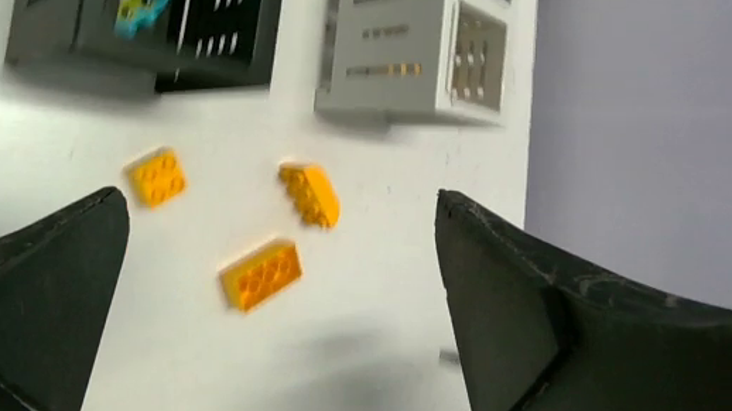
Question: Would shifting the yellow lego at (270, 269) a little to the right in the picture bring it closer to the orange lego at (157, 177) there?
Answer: no

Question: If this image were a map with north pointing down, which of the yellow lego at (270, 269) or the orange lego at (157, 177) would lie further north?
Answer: the yellow lego

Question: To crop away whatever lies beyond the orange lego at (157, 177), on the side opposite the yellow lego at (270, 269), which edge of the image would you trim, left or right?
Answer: left

